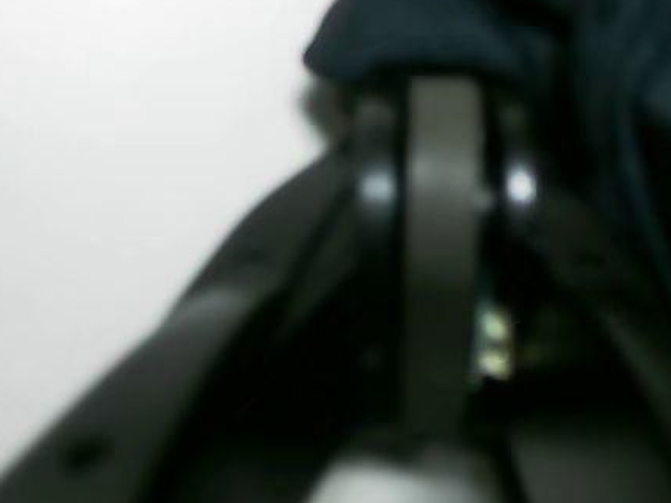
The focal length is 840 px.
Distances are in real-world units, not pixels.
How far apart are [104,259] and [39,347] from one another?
0.015 meters

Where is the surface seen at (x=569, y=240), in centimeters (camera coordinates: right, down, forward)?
(2.5, -0.1, 8.9)

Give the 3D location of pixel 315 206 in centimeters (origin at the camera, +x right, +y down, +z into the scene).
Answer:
(-0.2, -0.5, 9.5)

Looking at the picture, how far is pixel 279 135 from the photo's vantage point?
12.9 centimetres

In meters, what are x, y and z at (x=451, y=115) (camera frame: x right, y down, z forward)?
(0.014, -0.016, 0.098)

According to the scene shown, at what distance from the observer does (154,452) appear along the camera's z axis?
0.210 ft

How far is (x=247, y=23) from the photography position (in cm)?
12.7

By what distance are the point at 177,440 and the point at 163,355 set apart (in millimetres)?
10

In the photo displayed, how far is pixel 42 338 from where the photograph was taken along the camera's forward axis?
0.127 m

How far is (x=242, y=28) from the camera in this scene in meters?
0.127

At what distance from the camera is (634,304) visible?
7.9 centimetres

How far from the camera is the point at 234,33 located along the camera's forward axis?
12.7 centimetres

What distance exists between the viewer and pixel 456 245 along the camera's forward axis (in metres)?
0.094

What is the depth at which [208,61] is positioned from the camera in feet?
0.416
